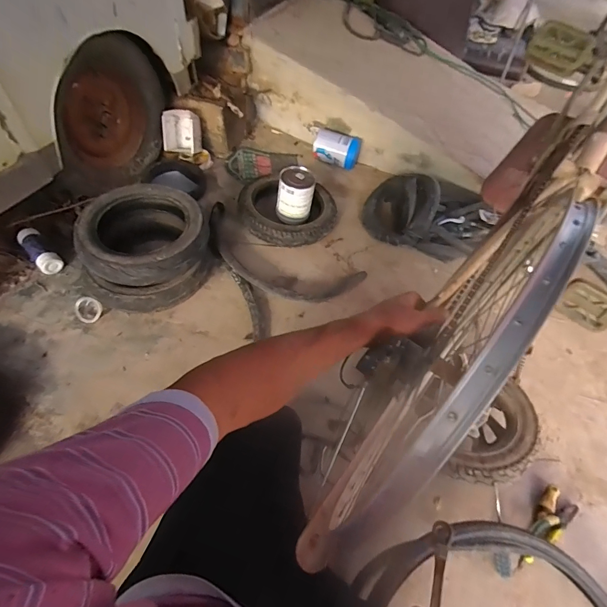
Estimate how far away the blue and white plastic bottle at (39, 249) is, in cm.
112.8
